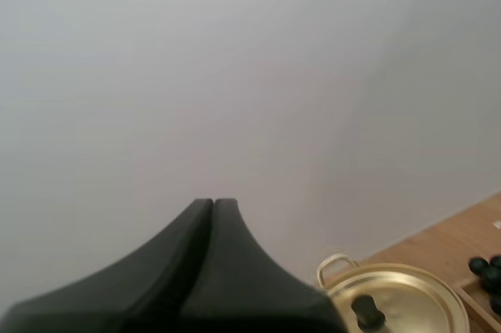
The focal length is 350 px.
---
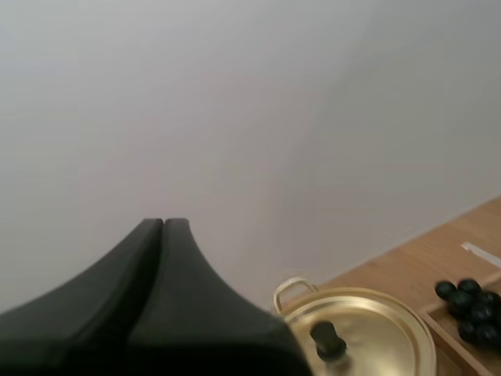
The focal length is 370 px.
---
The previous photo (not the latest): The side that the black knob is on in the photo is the right.
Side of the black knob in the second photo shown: right.
